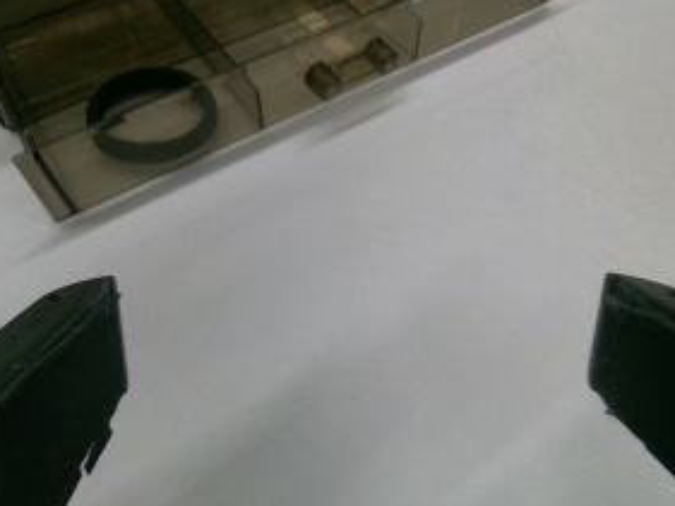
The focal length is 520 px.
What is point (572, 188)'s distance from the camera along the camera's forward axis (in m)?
0.187

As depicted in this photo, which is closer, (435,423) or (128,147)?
(435,423)

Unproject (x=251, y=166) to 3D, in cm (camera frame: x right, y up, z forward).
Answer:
(-3.2, 3.1, 18.9)

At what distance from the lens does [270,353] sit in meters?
0.150

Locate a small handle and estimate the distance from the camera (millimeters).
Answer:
(347, 70), 190 millimeters

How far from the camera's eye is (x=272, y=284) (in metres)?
0.163

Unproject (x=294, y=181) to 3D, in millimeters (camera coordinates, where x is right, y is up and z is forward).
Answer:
(-16, 26, 186)

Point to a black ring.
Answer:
(152, 113)

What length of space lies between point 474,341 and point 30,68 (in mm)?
188

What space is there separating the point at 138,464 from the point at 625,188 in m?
0.179

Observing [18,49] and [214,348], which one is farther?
[18,49]

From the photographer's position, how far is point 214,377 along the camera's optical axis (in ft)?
0.477

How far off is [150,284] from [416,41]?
0.452 feet

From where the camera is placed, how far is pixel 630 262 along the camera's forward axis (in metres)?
0.170

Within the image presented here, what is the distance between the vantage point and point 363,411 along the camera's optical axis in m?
0.141

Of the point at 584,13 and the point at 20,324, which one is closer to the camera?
the point at 20,324

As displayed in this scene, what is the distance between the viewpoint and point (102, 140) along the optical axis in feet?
0.507

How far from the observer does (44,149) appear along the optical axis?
0.145 metres

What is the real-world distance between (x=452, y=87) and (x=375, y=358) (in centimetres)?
12.2
